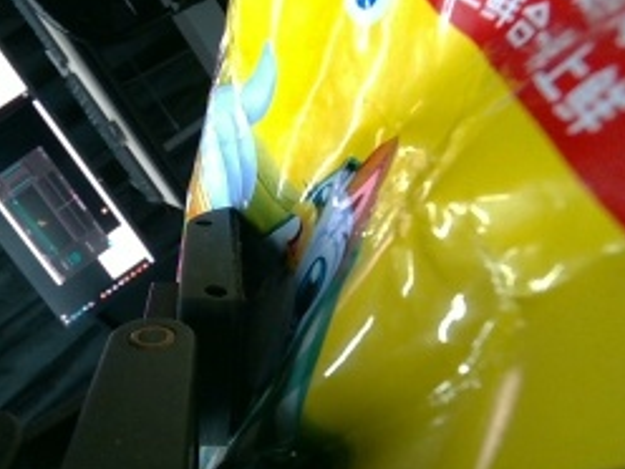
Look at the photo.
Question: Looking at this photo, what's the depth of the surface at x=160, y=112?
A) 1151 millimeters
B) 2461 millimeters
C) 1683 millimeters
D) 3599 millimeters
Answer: C)

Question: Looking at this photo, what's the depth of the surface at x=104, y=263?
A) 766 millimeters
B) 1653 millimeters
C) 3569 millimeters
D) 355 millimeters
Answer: B)

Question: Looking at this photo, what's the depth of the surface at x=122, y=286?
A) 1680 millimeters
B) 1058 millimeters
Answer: A)

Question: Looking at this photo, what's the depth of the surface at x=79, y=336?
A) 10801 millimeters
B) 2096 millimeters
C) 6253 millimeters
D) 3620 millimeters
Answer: B)

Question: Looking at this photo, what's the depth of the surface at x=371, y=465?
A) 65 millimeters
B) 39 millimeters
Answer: A)

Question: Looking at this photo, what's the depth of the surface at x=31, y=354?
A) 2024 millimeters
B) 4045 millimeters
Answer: A)

